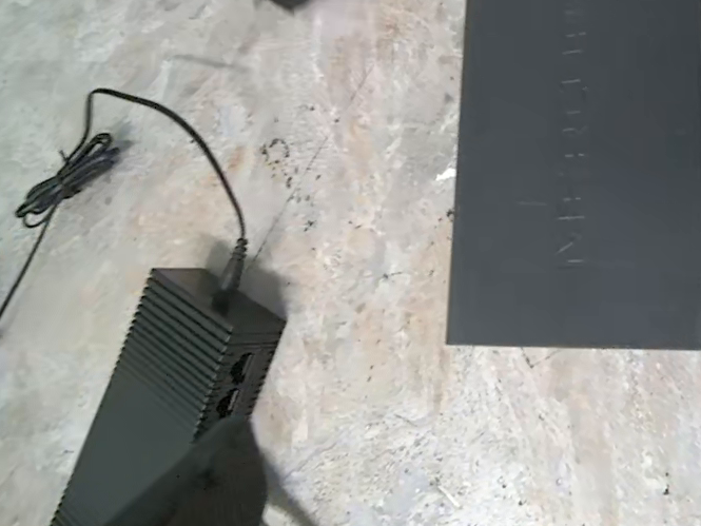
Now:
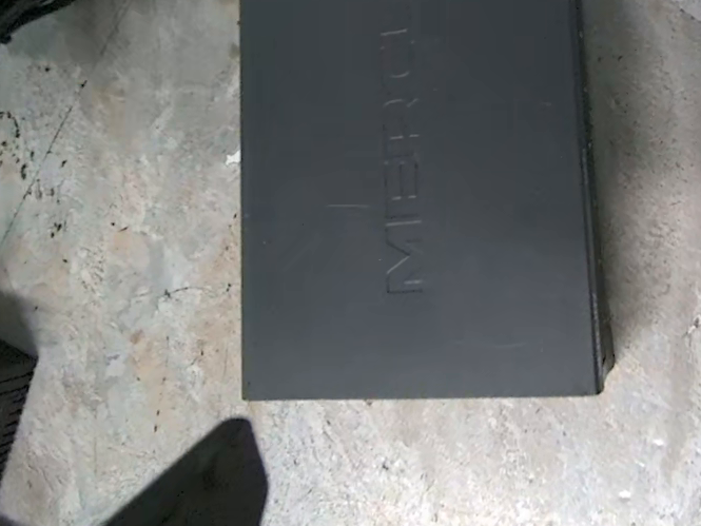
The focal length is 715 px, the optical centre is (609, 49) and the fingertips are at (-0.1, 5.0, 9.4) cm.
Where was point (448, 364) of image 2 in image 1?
[597, 322]
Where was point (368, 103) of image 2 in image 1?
[549, 131]
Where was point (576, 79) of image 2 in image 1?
out of view
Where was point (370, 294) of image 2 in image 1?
[544, 268]
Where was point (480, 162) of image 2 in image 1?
[628, 175]
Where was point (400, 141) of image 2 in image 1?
[571, 158]
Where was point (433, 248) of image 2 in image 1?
[591, 236]
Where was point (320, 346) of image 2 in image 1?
[507, 305]
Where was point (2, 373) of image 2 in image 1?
[266, 327]
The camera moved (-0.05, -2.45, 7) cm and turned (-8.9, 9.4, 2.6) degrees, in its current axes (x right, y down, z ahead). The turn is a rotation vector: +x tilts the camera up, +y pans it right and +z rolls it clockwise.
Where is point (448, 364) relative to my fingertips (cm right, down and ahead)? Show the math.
Match in image 1: (597, 322)
Lens distortion: small
With the camera's turn undone = (597, 322) rotated by (8.9, -9.4, -2.6) degrees = (491, 207)
Parallax in y = 207 - 364 = -157 px
Pixels from centre = 207 - 49 = 158 px
Depth = (focal length * move down - pixels from centre * move ahead) / parallax = (715 * (-2.45) - 158 * 7) / (-157) = (-1751.75 - 1106) / (-157) = -2857.75 / (-157) = 18.2 cm
Right of the camera: about -4.1 cm
Down from the camera: about 7.5 cm
Offset = (right, down, depth) - fingertips = (-4.1, 7.5, 18.2) - (-0.1, 5.0, 9.4) = (-4.0, 2.5, 8.8) cm
If I closed now, would that point be between the fingertips? no
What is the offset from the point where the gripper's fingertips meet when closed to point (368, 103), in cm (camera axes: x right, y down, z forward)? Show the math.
Match in image 1: (549, 131)
Lens distortion: small
With the camera's turn undone = (549, 131) rotated by (8.9, -9.4, -2.6) degrees = (430, 25)
Parallax in y = 25 - 103 = -78 px
Pixels from centre = 25 - 49 = -24 px
Depth = (focal length * move down - pixels from centre * move ahead) / parallax = (715 * (-2.45) - (-24) * 7) / (-78) = (-1751.75 - (-168)) / (-78) = -1583.75 / (-78) = 20.3 cm
Right of the camera = (x - centre x) * depth / focal length = (368 - 609) * 20.3 / 715 = -6.8 cm
Down from the camera = (y - centre y) * depth / focal length = (103 - 49) * 20.3 / 715 = 1.5 cm
Offset = (right, down, depth) - fingertips = (-6.8, 1.5, 20.3) - (-0.1, 5.0, 9.4) = (-6.7, -3.5, 10.9) cm
If I closed now, would that point be between the fingertips? no
